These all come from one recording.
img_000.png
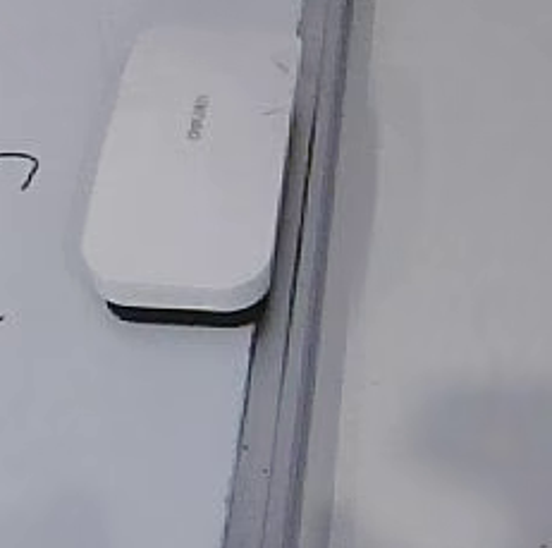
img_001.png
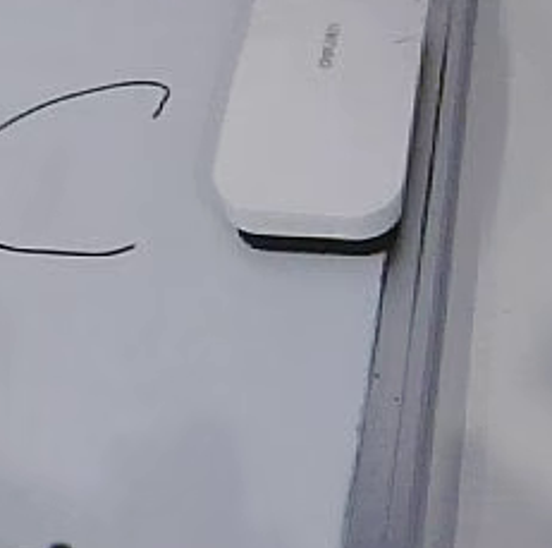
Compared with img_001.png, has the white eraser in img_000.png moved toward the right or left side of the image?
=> left
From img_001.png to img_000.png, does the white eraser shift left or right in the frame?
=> left
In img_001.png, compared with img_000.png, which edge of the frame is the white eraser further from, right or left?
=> left
